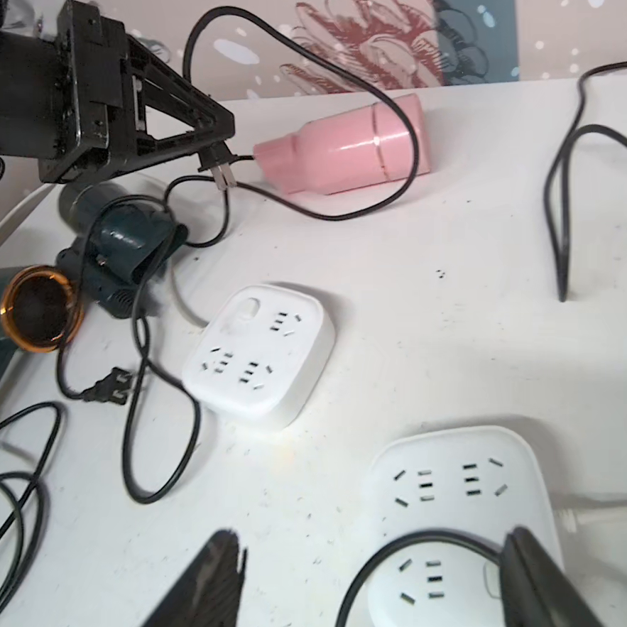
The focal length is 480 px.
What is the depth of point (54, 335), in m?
0.45
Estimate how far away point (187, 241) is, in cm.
50.2
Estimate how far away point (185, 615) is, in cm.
7.0
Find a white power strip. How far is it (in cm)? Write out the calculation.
Pixel: (253, 368)
Opposite edges: (228, 415), (294, 291)
Size in pixels = √((294 − 228)² + (415 − 291)²) = 140 px
True size ≈ 9.8 cm
Depth = focal length × true size ÷ size in pixels = 480 × 9.8 ÷ 140 = 33.6 cm
